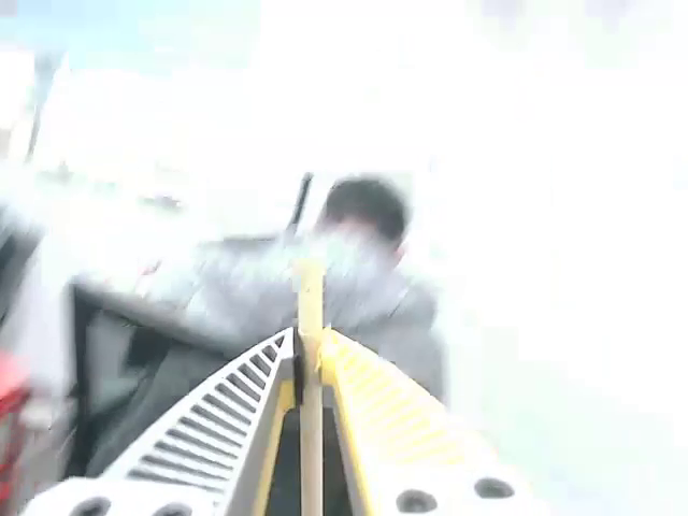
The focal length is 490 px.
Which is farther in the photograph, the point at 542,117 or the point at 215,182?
the point at 215,182

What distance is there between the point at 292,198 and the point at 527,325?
104.2 centimetres

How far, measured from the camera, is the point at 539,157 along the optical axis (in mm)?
1526

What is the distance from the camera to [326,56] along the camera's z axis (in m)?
2.040

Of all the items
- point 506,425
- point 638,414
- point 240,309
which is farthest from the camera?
point 506,425

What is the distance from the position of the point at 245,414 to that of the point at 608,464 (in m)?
1.141

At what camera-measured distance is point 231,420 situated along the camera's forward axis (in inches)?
3.60

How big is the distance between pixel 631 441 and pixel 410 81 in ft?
4.822

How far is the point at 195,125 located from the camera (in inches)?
84.39

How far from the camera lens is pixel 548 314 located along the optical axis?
1318 mm

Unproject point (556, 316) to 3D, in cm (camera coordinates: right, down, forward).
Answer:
(59.1, 17.0, 128.9)

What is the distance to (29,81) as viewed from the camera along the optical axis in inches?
91.51

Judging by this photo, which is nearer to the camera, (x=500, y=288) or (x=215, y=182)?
(x=500, y=288)

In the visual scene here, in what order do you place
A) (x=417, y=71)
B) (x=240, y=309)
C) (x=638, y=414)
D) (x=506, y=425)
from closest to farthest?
(x=240, y=309), (x=638, y=414), (x=506, y=425), (x=417, y=71)

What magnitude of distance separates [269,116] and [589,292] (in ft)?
4.667

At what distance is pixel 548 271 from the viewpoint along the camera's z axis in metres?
1.368

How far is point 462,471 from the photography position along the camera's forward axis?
0.252 ft

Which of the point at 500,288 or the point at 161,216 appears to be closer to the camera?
the point at 500,288

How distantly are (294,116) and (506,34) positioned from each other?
34.07 inches

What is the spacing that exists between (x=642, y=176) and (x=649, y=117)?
0.515 ft

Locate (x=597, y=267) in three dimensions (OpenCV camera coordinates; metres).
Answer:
(0.656, 0.038, 1.211)

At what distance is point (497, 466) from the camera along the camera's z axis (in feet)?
0.254

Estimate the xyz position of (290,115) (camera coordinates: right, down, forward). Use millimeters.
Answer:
(-173, -574, 2056)
